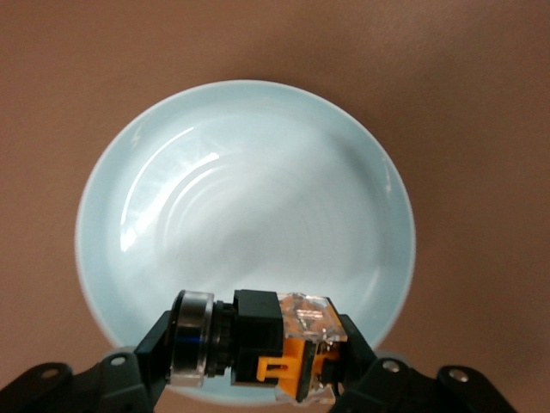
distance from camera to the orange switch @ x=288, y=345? ~11.9cm
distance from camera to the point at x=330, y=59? ~18.5cm
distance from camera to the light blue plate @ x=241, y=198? ~19.1cm
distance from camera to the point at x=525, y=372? ~23.2cm
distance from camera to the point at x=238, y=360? ~11.6cm
